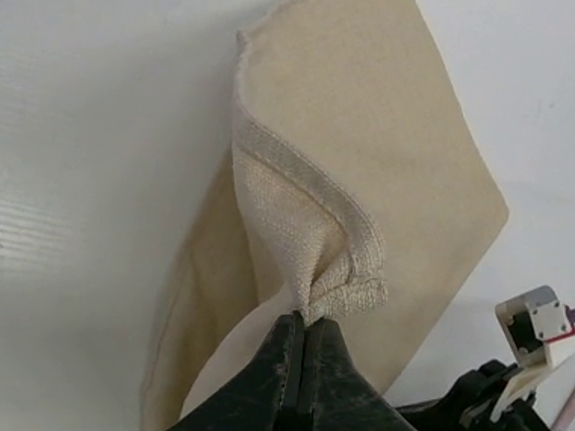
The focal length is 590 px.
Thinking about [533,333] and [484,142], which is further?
[484,142]

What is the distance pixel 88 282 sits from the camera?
0.37 metres

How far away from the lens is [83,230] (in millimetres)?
371

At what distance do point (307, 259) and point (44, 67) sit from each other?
11.18 inches

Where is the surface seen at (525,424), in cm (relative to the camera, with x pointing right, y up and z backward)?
(14.8, -12.9, -34.7)

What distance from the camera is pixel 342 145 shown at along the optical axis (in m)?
0.44

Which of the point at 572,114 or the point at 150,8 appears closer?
the point at 150,8

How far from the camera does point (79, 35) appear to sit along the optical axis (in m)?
0.38

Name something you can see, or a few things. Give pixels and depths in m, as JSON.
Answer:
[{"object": "napkin", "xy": [360, 150], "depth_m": 0.446}]

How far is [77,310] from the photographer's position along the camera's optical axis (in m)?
0.36

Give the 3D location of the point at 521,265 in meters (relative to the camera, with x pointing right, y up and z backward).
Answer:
(0.214, -0.046, -0.525)

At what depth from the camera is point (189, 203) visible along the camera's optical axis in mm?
400

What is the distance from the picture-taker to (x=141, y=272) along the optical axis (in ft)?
1.26

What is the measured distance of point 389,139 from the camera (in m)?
0.46

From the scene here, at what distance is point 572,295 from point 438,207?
0.625 ft

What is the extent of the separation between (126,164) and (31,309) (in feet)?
0.34

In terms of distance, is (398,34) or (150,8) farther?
(398,34)

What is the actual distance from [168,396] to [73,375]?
59 mm
